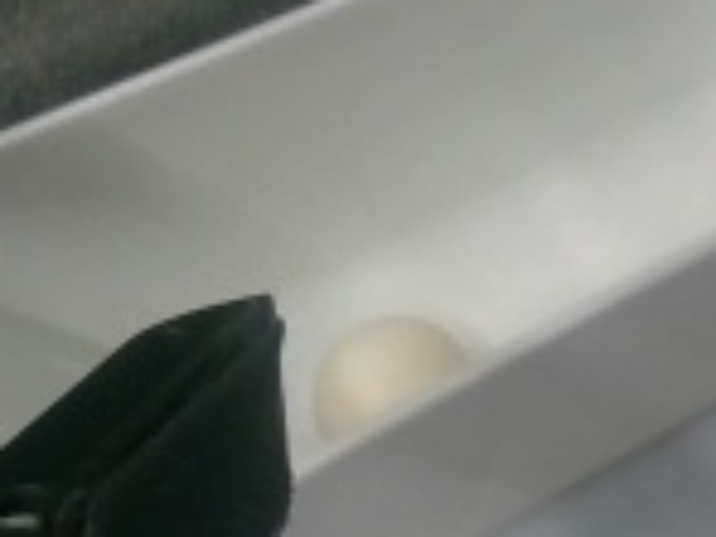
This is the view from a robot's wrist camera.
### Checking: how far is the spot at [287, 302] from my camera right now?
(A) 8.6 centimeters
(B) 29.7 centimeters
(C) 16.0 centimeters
B

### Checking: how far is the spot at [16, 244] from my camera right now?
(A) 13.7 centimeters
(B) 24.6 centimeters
B

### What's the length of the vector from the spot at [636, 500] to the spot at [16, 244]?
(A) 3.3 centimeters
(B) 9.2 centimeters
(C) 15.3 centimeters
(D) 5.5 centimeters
C

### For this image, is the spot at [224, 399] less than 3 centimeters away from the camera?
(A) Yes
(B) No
B

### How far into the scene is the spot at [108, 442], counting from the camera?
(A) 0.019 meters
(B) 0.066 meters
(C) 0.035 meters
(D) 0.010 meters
B

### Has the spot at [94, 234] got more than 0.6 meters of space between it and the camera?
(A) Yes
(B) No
B

